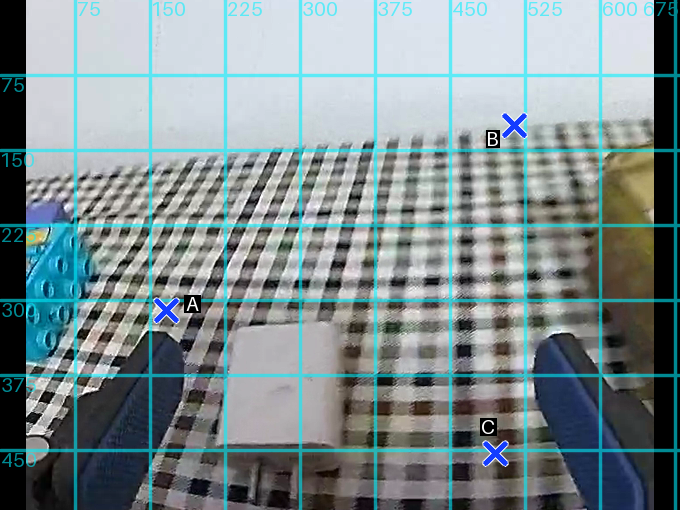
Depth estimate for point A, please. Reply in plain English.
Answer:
The distance from the camera to point A is 25.5 centimetres.
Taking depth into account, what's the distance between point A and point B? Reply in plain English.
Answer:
The real-world distance between point A and point B is approximately 22.8 centimetres.
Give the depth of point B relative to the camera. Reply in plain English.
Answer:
The photo places point B at a depth of 32.1 centimetres.
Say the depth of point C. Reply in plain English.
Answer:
Point C is at a depth of 17.6 centimetres.
